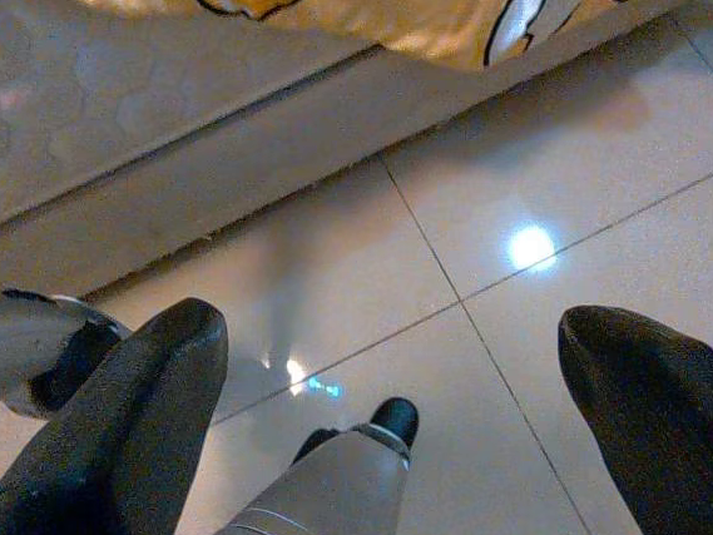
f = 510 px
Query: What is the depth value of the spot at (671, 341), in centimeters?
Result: about 7.7 centimeters
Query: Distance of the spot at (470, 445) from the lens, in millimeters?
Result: about 672 millimeters
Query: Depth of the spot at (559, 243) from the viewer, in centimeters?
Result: about 72.4 centimeters
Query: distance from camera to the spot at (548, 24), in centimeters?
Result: about 53.2 centimeters
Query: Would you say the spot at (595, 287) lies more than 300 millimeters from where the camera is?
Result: yes
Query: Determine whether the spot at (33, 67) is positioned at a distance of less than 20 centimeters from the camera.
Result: no
